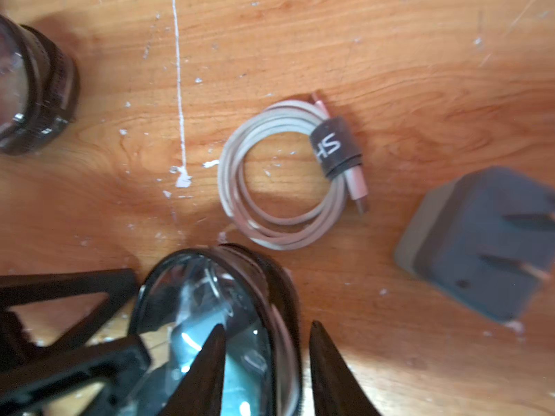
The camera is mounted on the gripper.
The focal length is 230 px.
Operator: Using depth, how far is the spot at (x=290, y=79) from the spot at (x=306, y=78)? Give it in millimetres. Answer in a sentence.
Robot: A straight line from the spot at (x=290, y=79) to the spot at (x=306, y=78) would be 9 mm long.
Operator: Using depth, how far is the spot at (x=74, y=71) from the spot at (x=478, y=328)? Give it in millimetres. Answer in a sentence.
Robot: A straight line from the spot at (x=74, y=71) to the spot at (x=478, y=328) would be 287 mm long.
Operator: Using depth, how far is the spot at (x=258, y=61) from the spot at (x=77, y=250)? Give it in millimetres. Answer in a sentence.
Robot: A straight line from the spot at (x=258, y=61) to the spot at (x=77, y=250) would be 171 mm long.
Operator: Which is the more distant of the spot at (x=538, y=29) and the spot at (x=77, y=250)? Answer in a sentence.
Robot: Out of the spot at (x=538, y=29) and the spot at (x=77, y=250), the one further from the camera is the spot at (x=77, y=250).
